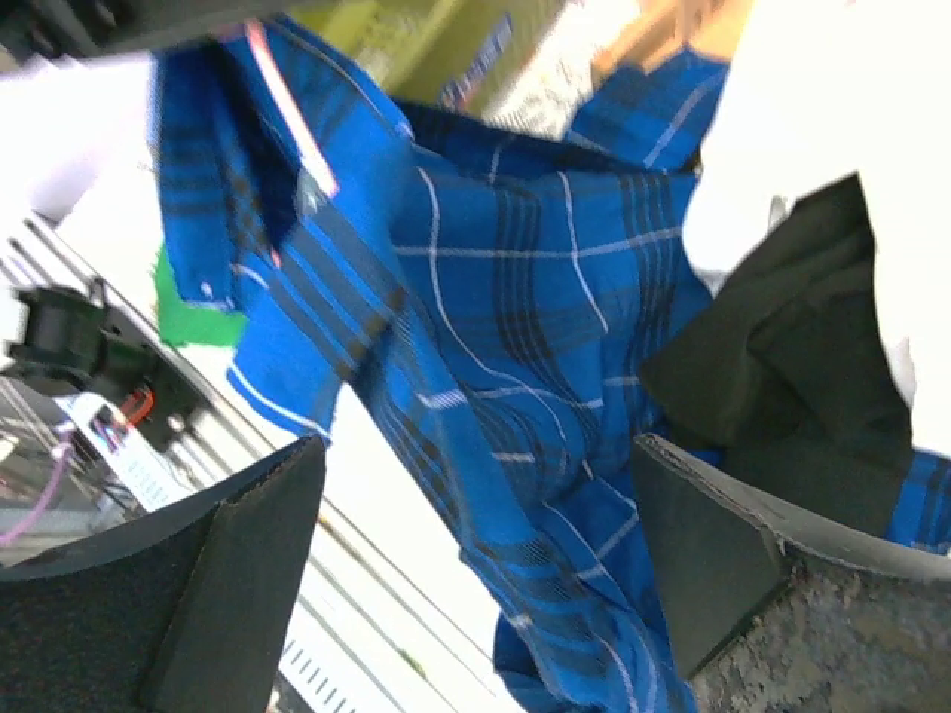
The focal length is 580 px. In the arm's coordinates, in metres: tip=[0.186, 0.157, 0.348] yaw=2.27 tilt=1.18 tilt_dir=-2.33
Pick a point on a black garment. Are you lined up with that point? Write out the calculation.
Black garment: pixel (788, 357)
Going straight down, the gripper lands at: (581, 498)
Gap right in the image ≈ 0.137 m
Gap up in the image ≈ 0.086 m
Image right, in the arm's axes = (cos(yaw), sin(yaw)) = (cos(2.27), sin(2.27)) = (-0.644, 0.765)
Image up, in the arm's axes = (-sin(yaw), cos(yaw)) = (-0.765, -0.644)
Move = gap right * image right + gap up * image up = 0.137 * (-0.644, 0.765) + 0.086 * (-0.765, -0.644) = (-0.154, 0.049) m
Target = tip + move = (0.186, 0.157) + (-0.154, 0.049) = (0.032, 0.206) m
Length of the move = sqrt((-0.154)^2 + 0.049^2) = 0.162 m
Lined up (within 0.02 m)? 0.162 >= 0.02, so no
